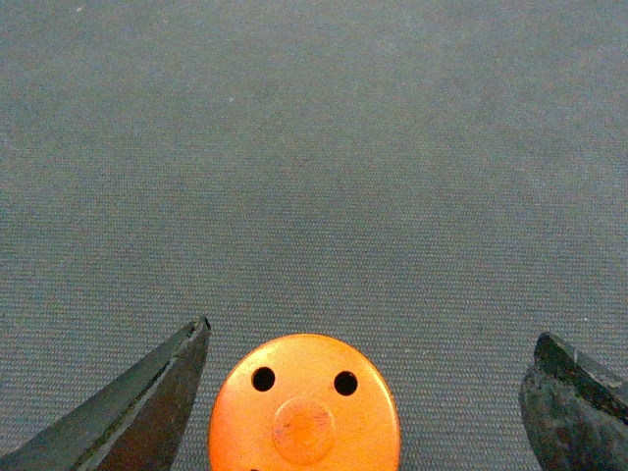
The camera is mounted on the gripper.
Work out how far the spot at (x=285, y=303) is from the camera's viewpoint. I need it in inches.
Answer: 7.2 in
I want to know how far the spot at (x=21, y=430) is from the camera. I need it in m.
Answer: 0.156 m
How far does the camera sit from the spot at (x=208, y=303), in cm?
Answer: 18.4 cm
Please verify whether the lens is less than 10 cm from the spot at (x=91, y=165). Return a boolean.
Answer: false
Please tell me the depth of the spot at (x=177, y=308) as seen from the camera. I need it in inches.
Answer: 7.2 in
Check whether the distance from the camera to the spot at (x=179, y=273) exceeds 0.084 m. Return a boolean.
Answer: true
